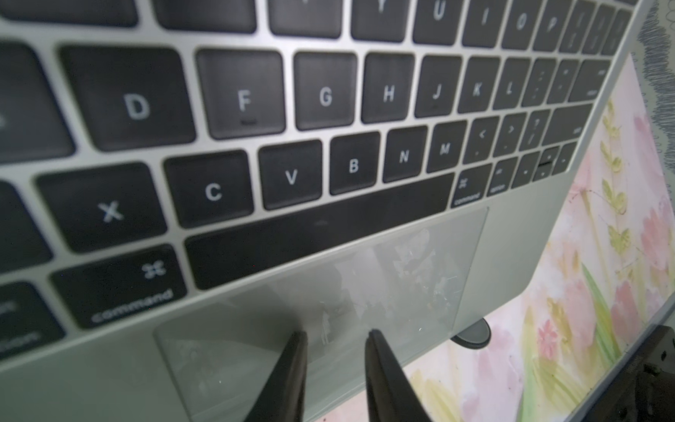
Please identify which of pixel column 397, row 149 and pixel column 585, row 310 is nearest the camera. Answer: I'd say pixel column 397, row 149.
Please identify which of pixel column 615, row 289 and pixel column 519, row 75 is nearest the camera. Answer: I'd say pixel column 519, row 75.
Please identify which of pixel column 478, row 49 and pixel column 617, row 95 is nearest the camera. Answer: I'd say pixel column 478, row 49.
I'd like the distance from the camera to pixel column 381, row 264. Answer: Close to 10.1 cm.
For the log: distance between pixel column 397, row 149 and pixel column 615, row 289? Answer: Around 36.1 cm, point to point.
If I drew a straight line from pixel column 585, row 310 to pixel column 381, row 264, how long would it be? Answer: About 28.0 cm apart.
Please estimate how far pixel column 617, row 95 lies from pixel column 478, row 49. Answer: 42.8 cm
